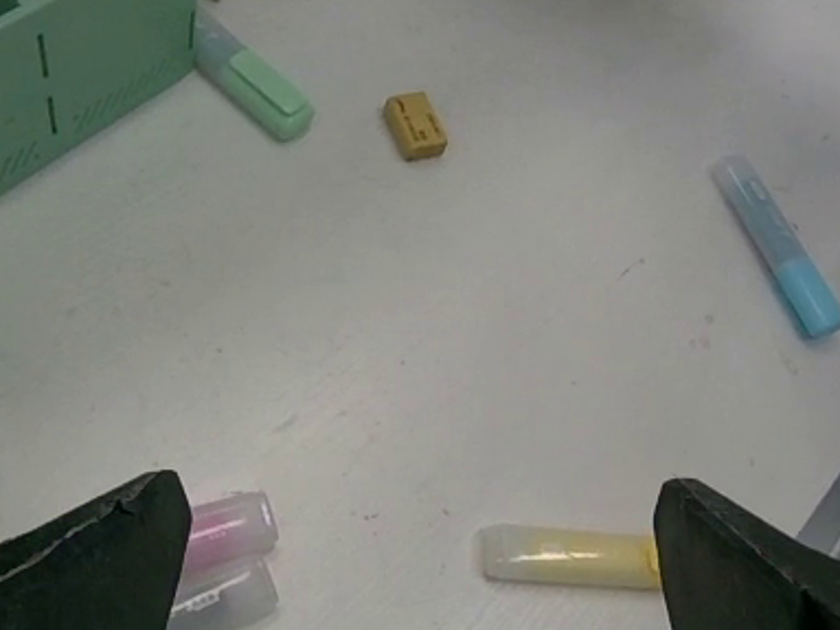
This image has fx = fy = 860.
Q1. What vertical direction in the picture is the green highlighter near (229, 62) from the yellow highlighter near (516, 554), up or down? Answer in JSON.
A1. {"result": "up"}

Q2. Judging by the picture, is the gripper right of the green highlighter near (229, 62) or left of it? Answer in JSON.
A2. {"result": "right"}

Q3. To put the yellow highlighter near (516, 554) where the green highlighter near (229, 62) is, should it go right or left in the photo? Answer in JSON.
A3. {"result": "left"}

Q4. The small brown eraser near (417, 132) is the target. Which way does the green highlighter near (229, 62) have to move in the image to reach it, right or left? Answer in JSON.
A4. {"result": "right"}

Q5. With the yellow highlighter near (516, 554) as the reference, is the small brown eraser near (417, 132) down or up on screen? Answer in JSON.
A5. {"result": "up"}

